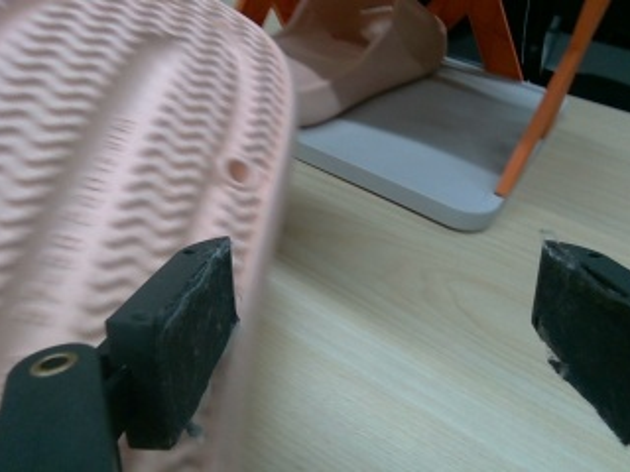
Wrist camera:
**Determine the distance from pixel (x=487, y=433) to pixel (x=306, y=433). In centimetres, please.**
6.4 centimetres

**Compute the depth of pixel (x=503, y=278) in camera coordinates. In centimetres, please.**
21.0 centimetres

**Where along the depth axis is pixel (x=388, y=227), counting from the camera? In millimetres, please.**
234 millimetres

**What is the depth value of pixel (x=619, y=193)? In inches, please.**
11.2 inches

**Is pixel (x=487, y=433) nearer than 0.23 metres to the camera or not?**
yes

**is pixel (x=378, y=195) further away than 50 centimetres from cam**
no

